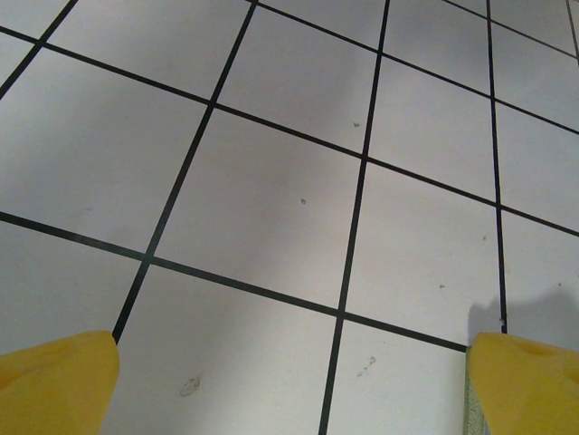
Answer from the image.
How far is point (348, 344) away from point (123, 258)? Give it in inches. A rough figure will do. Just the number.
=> 5
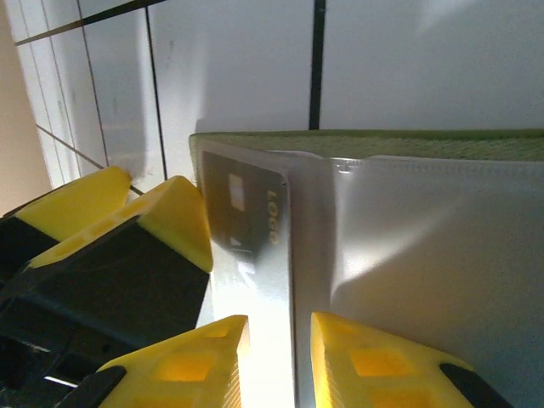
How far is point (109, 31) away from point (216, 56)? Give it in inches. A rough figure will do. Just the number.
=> 4
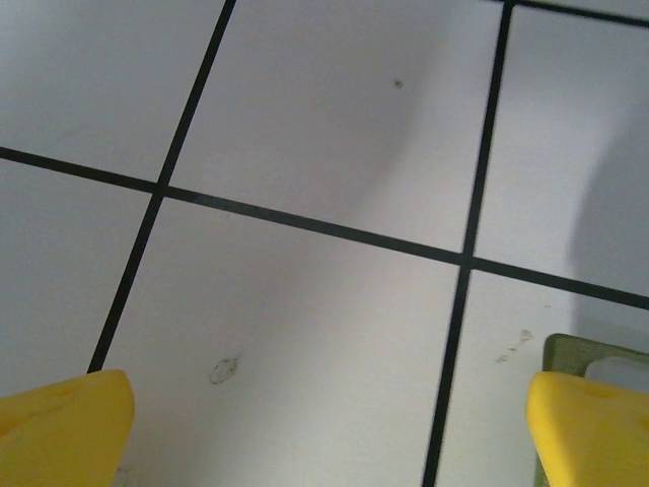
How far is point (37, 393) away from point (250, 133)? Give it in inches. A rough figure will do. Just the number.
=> 4
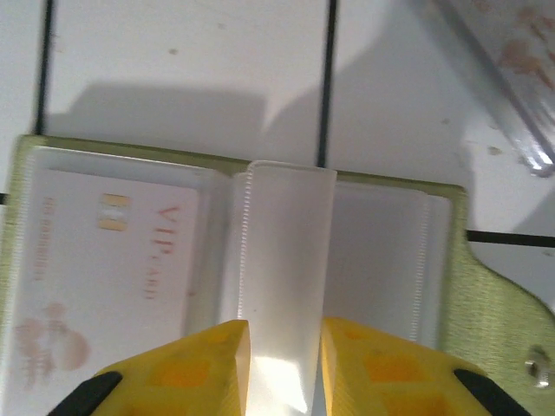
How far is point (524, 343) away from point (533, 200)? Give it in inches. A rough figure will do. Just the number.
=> 2
